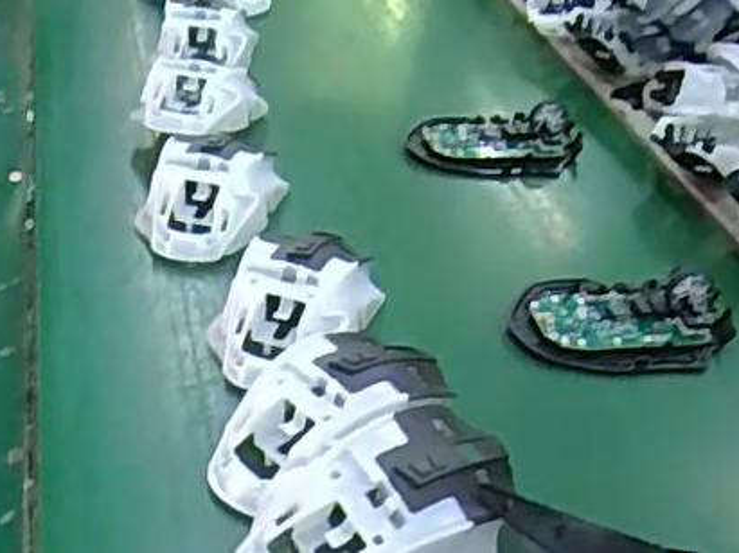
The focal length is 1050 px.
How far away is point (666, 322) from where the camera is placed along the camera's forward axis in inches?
20.93

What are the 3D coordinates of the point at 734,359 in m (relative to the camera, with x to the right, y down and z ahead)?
(0.186, 0.043, 0.528)

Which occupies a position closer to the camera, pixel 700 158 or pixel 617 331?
pixel 617 331

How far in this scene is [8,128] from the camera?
65.1 centimetres

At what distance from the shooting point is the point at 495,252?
1.924ft

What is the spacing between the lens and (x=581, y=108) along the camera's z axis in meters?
0.794

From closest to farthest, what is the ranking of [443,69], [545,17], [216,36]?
[216,36] → [545,17] → [443,69]

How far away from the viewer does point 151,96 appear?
63.8cm

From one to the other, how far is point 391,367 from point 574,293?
0.132m

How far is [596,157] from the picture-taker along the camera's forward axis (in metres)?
0.691

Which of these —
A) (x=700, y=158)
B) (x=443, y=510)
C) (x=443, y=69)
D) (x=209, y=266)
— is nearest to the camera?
(x=443, y=510)

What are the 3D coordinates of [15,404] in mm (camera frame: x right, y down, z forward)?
(-154, 56, 463)

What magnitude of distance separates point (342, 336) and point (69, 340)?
0.135 m

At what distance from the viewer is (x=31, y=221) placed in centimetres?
58.3

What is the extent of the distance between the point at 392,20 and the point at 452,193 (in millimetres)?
413

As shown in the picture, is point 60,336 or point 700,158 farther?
point 700,158

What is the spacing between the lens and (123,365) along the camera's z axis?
49.8 centimetres

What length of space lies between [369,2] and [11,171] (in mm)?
476

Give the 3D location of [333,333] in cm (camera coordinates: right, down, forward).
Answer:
(-1.6, 2.6, 48.1)

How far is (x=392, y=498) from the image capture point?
0.377 metres

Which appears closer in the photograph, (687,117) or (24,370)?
(24,370)

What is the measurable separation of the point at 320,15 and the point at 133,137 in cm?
37.7

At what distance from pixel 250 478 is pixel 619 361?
7.76 inches
